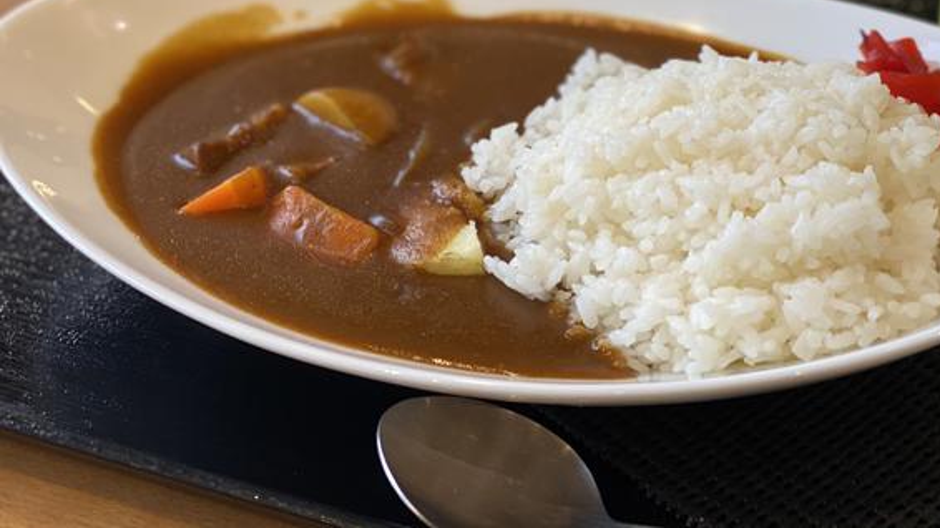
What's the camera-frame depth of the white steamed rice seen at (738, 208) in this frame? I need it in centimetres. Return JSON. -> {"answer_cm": 59.5}
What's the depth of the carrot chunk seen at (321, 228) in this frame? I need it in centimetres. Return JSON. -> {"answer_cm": 62.1}
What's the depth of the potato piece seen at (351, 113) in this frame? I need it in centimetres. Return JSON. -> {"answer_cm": 66.8}
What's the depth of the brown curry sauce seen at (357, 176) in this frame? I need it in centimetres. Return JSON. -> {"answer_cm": 64.6}
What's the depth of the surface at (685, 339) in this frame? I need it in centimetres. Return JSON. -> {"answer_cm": 57.0}
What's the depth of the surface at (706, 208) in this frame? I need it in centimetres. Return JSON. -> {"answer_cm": 59.2}
